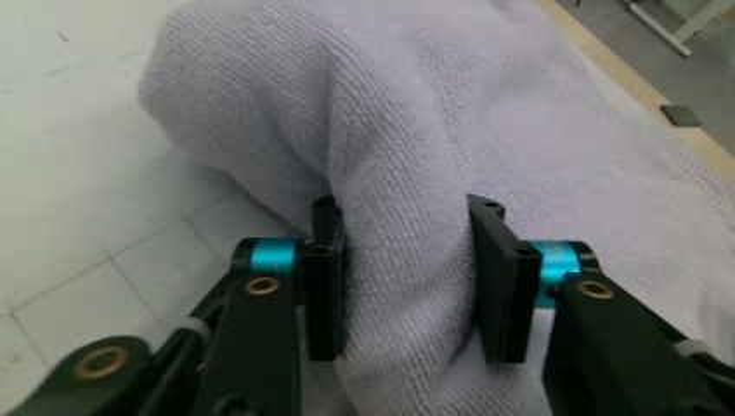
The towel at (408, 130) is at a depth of 7.4 cm.
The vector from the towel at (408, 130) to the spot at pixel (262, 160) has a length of 4.0 cm.
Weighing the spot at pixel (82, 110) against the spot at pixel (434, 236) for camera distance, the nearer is the spot at pixel (434, 236).
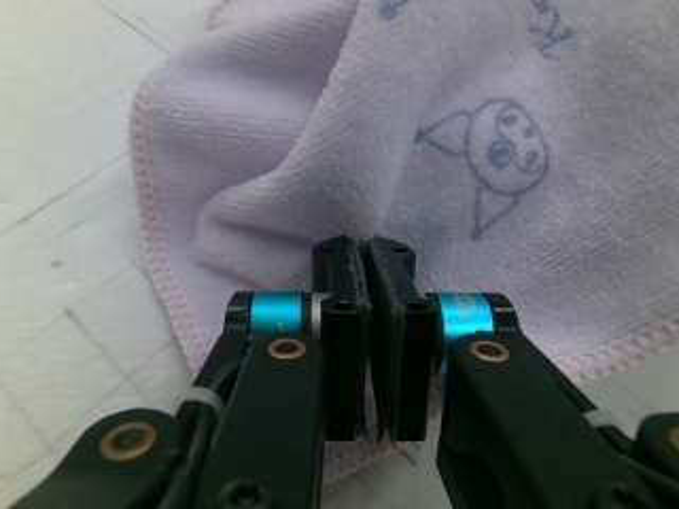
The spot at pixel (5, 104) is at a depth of 14.3 cm.
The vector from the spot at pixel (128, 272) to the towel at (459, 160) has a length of 8.6 cm.
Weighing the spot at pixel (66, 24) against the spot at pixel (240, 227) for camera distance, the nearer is the spot at pixel (240, 227).
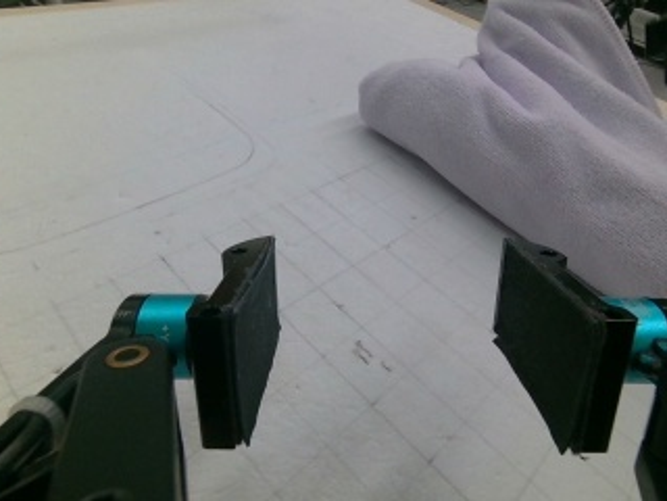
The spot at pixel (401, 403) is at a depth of 14.8 cm.
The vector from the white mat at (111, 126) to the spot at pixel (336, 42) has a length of 21.1 cm.
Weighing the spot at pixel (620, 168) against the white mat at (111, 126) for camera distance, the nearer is the spot at pixel (620, 168).
